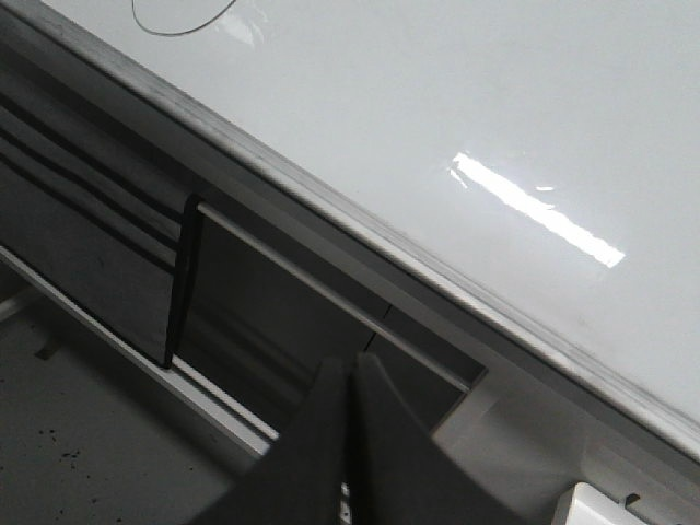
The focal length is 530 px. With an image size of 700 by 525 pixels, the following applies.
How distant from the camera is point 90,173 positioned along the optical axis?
55.3cm

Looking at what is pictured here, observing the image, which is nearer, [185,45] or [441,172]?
[441,172]

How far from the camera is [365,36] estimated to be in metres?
0.372

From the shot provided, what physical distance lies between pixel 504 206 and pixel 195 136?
236 millimetres

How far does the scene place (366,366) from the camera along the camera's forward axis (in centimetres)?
10.6

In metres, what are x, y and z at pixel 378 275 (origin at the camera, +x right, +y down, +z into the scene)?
(0.019, 0.018, 0.405)

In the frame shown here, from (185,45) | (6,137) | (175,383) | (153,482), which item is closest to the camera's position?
(185,45)

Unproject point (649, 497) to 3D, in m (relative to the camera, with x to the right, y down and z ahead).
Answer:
(0.225, 0.188, 0.413)

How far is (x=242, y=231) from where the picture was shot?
492 millimetres

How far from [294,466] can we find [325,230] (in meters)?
0.331

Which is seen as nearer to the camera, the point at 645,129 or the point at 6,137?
the point at 645,129

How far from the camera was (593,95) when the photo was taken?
13.10 inches

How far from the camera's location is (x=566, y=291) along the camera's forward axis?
0.346 meters

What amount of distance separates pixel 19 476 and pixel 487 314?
0.967 m

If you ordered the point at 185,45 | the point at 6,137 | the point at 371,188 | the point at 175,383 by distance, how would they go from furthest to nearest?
1. the point at 175,383
2. the point at 6,137
3. the point at 185,45
4. the point at 371,188

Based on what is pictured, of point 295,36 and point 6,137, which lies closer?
point 295,36

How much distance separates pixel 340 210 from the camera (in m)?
0.379

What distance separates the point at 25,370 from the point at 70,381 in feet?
0.288

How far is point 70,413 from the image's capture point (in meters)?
1.050

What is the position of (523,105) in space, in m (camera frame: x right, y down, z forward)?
(0.108, -0.093, 0.345)

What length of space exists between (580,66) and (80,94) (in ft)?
1.449

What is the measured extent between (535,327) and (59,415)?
1011 mm

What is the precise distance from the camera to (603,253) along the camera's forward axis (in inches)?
13.33
